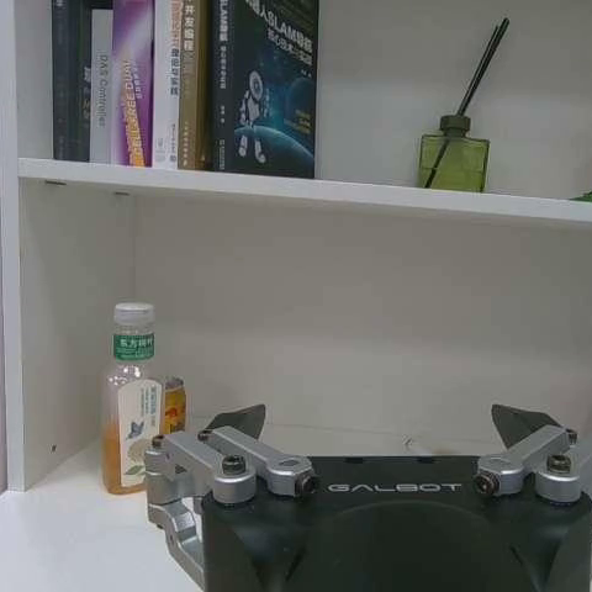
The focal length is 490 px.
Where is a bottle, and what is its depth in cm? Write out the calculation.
Location: (132, 406)
Opposite edges: (131, 304), (131, 491)
Apparent size = 491 − 304 = 187 px
Actual size ≈ 20.2 cm
Depth = focal length × actual size / apparent size = 490 × 20.2 / 187 = 52.9 cm
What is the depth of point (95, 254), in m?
0.608
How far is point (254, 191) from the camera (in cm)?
45.5
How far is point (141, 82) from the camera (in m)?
0.508
